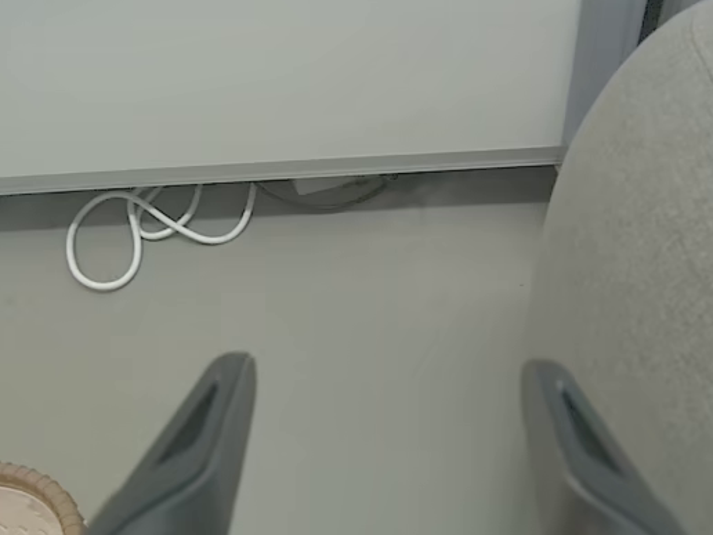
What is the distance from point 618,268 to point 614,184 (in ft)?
0.13

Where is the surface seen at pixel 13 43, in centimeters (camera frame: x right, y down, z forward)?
(-29.2, -18.9, 60.6)

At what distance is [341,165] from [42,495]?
1.409ft

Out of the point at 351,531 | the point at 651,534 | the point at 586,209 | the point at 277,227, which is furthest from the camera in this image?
the point at 277,227

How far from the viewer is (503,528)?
18.00 inches

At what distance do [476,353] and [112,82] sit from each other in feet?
1.31

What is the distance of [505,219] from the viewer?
0.71 meters

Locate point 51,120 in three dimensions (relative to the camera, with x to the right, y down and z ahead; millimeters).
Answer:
(-283, -135, 655)

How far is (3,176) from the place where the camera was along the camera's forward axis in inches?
27.44

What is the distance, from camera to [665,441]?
7.45 inches

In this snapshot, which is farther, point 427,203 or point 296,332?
point 427,203

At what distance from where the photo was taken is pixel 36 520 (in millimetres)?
356

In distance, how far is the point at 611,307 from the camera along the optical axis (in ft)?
0.80

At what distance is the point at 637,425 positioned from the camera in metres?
0.21

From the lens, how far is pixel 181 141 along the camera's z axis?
0.67 m

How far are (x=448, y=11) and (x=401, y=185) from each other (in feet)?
0.74

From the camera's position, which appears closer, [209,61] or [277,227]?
[209,61]

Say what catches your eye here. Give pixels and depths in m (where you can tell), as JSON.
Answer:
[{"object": "white coiled cable", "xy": [127, 243]}, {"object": "pale wall panel", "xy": [67, 17], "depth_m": 0.590}]
